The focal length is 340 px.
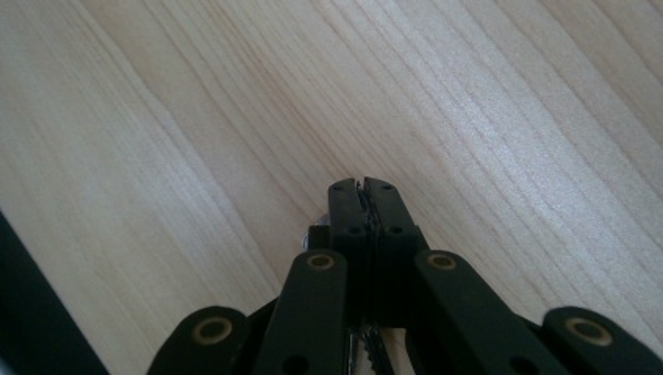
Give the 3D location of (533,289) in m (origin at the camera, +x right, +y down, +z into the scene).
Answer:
(0.066, 0.033, 0.109)

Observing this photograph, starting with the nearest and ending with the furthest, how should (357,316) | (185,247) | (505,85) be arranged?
(357,316), (505,85), (185,247)

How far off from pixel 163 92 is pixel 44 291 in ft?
0.330

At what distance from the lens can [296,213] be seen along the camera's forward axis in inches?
4.81

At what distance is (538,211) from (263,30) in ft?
0.366

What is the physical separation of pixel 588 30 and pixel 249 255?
133 mm

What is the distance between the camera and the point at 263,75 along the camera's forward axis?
0.122 m

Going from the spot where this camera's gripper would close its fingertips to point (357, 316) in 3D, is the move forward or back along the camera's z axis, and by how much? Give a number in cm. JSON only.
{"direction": "back", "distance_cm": 3.0}

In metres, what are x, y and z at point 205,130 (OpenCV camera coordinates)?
(-0.047, -0.021, 0.127)

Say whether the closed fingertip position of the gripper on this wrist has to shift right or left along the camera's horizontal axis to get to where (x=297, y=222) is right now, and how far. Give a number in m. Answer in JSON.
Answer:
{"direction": "left", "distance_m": 0.021}

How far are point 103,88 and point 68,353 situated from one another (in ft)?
0.371

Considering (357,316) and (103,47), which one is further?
(103,47)

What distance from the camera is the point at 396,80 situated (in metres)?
0.114

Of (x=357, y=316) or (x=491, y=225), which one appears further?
(x=491, y=225)

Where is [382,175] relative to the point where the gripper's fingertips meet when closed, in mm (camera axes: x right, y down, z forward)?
(9, -10, 4)

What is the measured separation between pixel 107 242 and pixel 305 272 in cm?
11.0

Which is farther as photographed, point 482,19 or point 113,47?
point 113,47

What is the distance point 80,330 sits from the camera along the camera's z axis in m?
0.142

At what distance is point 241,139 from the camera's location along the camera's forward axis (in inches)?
4.91

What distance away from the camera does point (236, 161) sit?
125 millimetres

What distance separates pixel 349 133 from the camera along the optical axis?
4.63 inches

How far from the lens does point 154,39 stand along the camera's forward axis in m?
0.129

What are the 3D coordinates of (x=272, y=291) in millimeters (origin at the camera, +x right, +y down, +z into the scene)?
(-21, 39, 125)

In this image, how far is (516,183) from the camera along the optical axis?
0.357 ft

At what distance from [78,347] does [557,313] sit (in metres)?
0.174

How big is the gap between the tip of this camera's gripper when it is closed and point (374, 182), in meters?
0.010

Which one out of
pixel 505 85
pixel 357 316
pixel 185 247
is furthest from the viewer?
pixel 185 247
